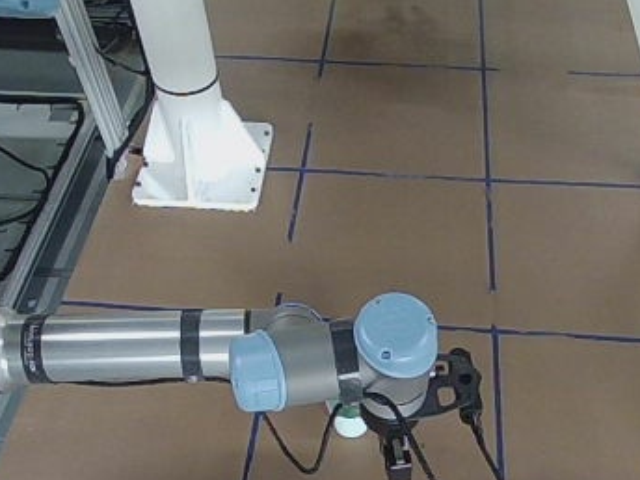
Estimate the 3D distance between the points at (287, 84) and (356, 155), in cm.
30.5
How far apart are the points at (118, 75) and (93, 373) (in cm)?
84.0
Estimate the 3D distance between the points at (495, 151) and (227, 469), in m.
0.911
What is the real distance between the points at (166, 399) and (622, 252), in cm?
90.3
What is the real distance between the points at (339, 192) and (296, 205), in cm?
9.8
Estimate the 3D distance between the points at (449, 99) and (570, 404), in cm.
84.4
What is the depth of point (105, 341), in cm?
72.7
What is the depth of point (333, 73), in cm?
169.4
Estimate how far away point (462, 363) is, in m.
0.772
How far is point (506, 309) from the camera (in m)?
1.268
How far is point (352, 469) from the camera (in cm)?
108.4
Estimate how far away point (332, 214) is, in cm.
140.3
